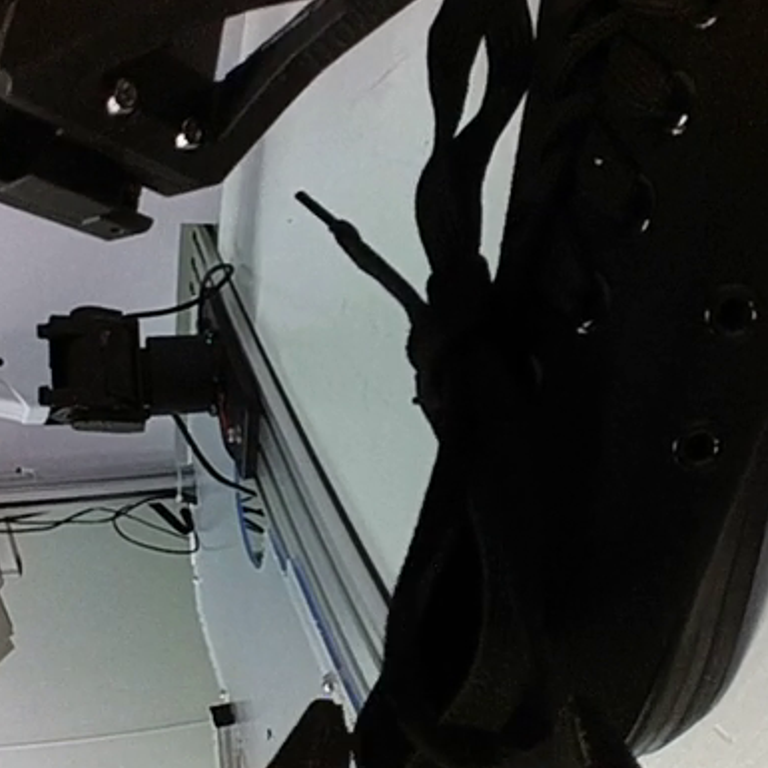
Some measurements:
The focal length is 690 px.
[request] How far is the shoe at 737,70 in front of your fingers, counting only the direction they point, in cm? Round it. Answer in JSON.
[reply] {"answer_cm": 3}
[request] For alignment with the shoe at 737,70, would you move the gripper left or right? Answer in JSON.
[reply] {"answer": "right"}
